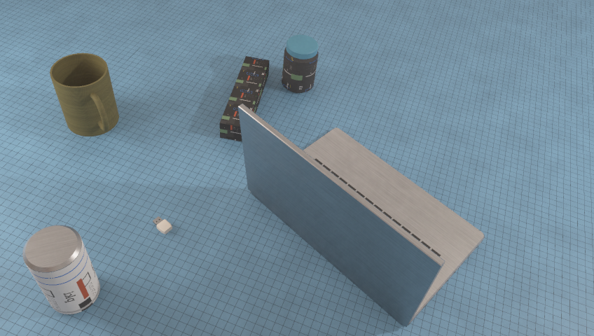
Using depth, how far is the can at x=62, y=269 from the box at x=244, y=94?

From the can at x=62, y=269 to the box at x=244, y=94 it is 18.2 inches.

the spot at x=567, y=16 or the box at x=244, y=94 nearer to camera

Between the box at x=244, y=94 and the spot at x=567, y=16, the nearer to the camera turns out to be the box at x=244, y=94.

Find the distance between the spot at x=571, y=166 and the camera.

From the viewpoint of this photo, the spot at x=571, y=166 is 37.5 inches away.

I need to know which of the jar at x=300, y=64 and the can at x=62, y=269 is farther from the camera.

From the camera's viewpoint, the farther of the jar at x=300, y=64 and the can at x=62, y=269 is the jar.

